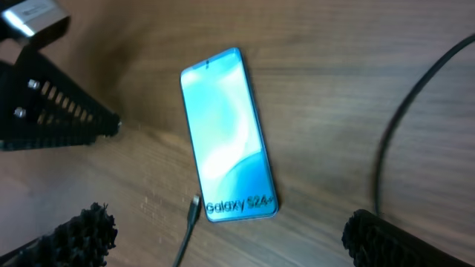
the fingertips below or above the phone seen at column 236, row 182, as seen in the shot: Below.
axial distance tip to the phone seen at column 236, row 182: 11.4 centimeters.
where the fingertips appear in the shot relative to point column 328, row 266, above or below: Above.
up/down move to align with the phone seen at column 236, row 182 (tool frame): 6.5 centimeters down.
